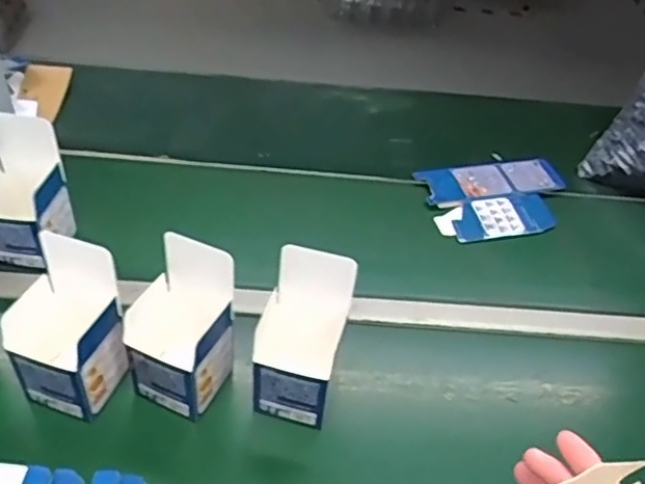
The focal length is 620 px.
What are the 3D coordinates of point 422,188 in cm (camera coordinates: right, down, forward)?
(15.4, -8.2, 95.6)

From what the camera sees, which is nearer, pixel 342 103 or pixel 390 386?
pixel 390 386

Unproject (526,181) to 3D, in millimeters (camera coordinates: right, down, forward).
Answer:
(323, -97, 986)

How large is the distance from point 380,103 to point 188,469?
682mm

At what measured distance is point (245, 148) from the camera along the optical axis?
41.08 inches

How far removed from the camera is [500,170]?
98.0cm

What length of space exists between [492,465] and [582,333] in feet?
0.69

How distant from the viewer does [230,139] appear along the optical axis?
3.442ft

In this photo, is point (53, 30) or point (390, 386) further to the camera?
point (53, 30)

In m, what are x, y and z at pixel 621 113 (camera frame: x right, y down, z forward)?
(0.500, -0.214, 1.038)

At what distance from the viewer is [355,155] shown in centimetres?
102.3

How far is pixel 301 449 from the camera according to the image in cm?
71.9

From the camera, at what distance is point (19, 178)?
30.46 inches

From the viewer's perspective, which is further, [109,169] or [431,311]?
[109,169]

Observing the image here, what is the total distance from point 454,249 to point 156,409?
462 millimetres

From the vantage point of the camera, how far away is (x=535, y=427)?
73.4 cm

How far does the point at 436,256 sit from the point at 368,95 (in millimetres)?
364

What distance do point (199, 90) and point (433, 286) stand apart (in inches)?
20.51

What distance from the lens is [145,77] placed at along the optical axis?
1059mm

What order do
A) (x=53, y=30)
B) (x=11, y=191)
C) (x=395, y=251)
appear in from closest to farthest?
(x=11, y=191) < (x=395, y=251) < (x=53, y=30)

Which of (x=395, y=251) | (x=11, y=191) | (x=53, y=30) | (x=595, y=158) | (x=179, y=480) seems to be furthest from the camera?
(x=53, y=30)

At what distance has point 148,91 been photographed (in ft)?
3.45

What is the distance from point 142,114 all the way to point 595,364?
2.591 feet
